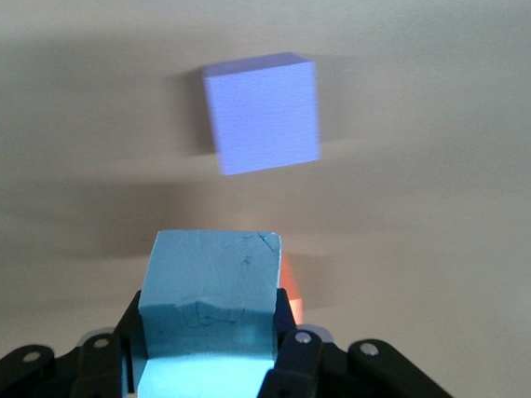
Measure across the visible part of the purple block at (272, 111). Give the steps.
Actual span ≈ 6.3 cm
Endpoints: (211, 121), (317, 105)
Span in pixels = sqrt((317 - 211)^2 + (121 - 105)^2) = 107 px
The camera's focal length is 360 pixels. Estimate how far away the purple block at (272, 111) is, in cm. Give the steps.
Depth = focal length * actual span / span in pixels = 360 * 6.3 / 107 = 21.2 cm
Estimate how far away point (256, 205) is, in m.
0.307
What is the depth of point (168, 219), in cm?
30.5
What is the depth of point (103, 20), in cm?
23.9
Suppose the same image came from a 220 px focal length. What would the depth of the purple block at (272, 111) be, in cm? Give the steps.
Depth = focal length * actual span / span in pixels = 220 * 6.3 / 107 = 13.0 cm
